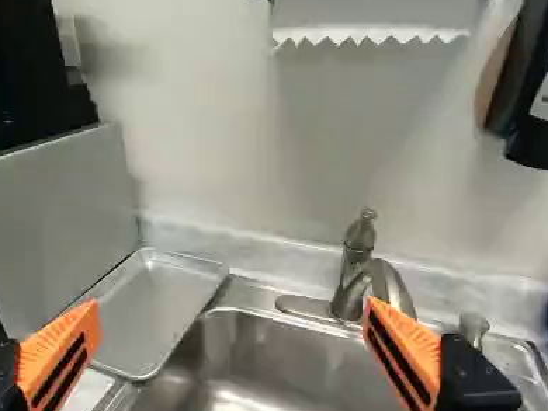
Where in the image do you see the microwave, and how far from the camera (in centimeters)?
[41,219], 48.9 centimeters

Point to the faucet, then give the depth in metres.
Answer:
[356, 272], 0.506 metres

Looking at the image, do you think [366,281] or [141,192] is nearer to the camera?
[366,281]

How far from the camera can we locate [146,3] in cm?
59.3

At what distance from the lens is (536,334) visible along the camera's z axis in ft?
1.983

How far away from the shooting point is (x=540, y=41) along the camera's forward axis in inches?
16.92

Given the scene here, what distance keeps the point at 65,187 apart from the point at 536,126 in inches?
26.59

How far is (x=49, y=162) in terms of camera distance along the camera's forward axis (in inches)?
19.42

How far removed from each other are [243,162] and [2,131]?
39.6 cm

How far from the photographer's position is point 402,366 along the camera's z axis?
143 mm

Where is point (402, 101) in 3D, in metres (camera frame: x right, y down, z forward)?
(0.195, -0.158, 0.561)

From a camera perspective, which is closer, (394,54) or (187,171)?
(394,54)

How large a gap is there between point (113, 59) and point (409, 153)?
1.884 feet

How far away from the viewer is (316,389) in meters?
0.608

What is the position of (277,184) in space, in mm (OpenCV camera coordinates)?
(5, -39, 660)

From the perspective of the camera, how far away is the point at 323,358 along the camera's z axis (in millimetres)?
585

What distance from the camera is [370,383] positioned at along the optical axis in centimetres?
57.6

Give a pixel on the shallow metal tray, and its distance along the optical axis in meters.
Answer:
(149, 309), 0.588 meters

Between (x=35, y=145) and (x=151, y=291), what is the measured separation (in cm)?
33.0

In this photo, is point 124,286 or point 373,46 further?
point 124,286
